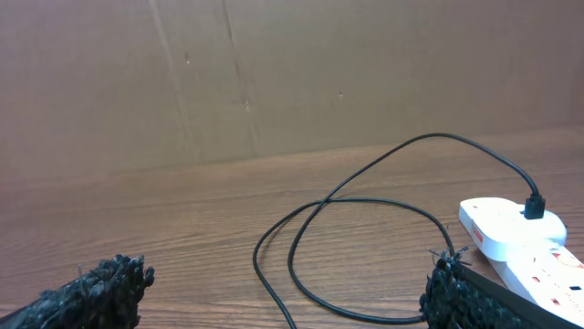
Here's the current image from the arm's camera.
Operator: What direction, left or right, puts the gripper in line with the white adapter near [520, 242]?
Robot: right
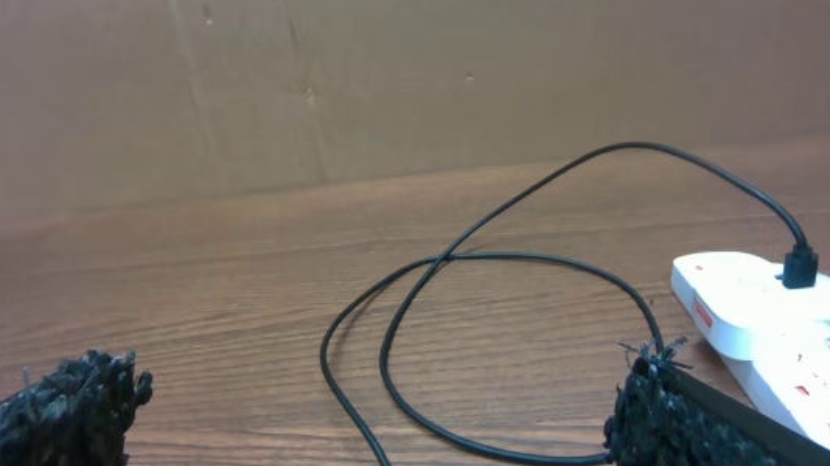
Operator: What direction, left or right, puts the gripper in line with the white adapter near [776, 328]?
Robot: right
